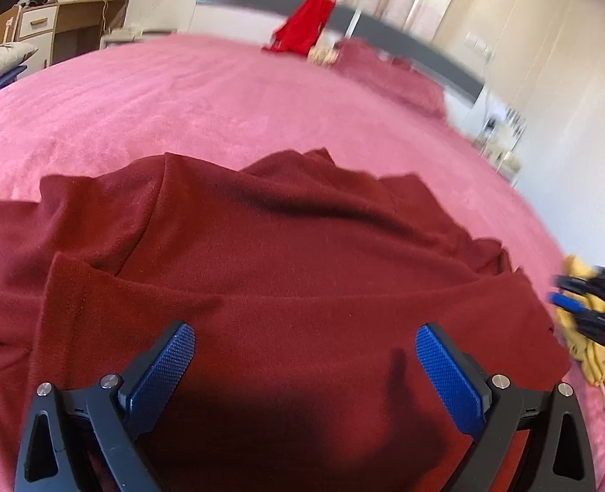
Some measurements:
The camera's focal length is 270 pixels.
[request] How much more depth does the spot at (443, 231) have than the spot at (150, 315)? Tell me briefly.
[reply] 4.9 in more distance.
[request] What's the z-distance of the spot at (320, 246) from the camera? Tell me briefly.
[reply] 6.8 in or so.
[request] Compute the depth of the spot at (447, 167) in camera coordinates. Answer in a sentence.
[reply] It's about 19.6 in away.
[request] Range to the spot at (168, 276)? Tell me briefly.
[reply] Somewhere near 5.0 in.
